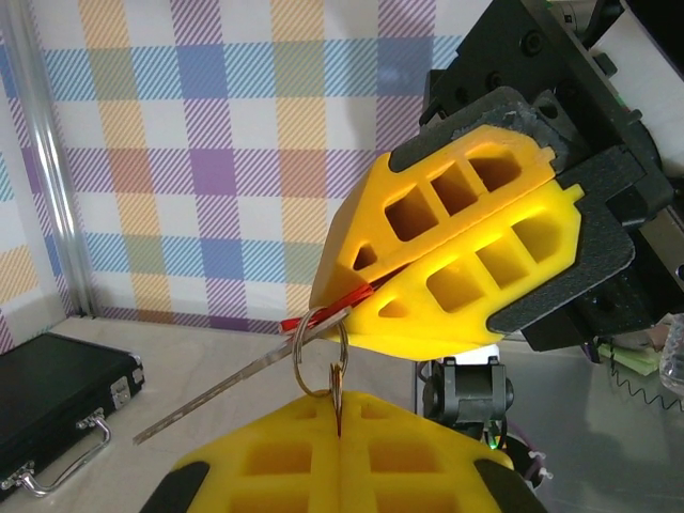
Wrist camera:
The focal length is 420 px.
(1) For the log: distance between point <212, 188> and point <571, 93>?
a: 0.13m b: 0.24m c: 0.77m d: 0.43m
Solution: c
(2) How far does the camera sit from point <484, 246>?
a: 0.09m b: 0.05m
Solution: a
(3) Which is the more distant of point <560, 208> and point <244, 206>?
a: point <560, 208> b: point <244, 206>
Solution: b
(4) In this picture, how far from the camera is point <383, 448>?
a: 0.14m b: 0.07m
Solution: b
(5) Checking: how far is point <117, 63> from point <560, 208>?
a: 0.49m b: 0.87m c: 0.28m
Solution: b
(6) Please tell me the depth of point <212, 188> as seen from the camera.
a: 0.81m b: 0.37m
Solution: a
